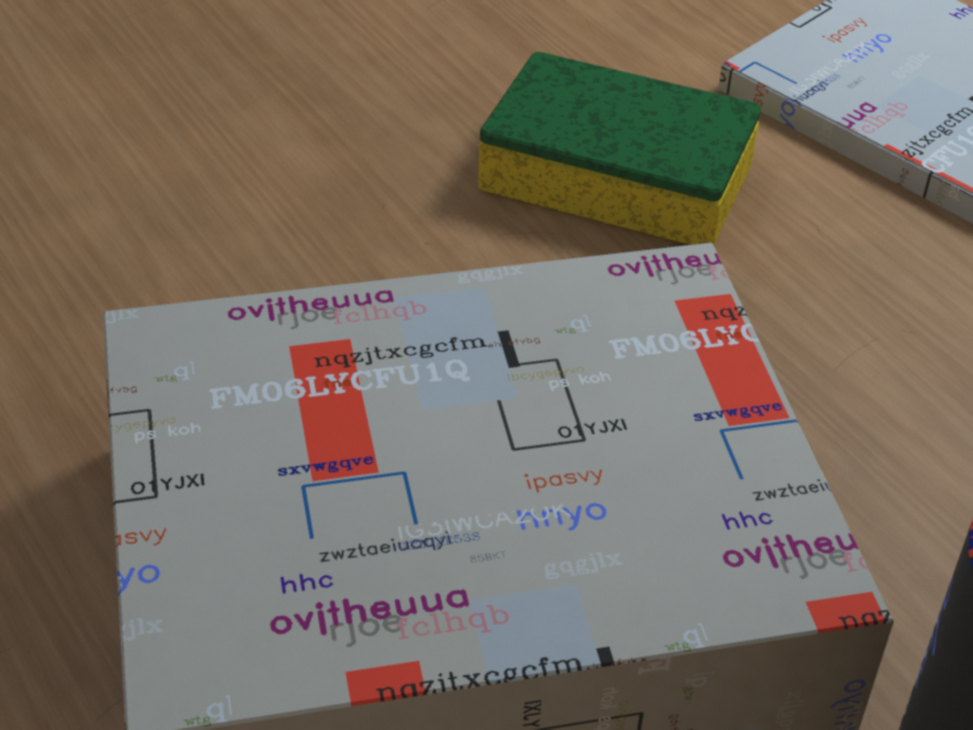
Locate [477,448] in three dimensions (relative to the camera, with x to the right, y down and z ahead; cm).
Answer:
(-0.3, 2.5, 48.4)

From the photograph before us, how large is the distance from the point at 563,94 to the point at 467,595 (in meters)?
0.291

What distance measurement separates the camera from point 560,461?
48.1 cm

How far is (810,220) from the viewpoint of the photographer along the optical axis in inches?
26.25

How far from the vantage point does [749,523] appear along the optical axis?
46.5 cm

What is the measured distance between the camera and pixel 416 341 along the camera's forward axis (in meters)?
0.517

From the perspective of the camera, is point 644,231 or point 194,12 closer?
point 644,231

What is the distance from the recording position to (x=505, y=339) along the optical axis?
51.9cm

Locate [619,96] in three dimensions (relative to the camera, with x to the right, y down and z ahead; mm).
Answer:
(55, -111, 673)

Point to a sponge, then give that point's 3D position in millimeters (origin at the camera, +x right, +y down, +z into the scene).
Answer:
[619, 148], at (53, -86, 647)

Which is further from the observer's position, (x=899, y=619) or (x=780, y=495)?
(x=899, y=619)

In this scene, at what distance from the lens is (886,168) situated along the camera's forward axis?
0.687m

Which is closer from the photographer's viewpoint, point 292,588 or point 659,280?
point 292,588

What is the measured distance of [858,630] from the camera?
17.37 inches

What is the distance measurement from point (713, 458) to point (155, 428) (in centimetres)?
16.7

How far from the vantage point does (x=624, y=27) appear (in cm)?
77.0

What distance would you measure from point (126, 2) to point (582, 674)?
47.2 centimetres

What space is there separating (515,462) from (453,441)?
0.066 feet
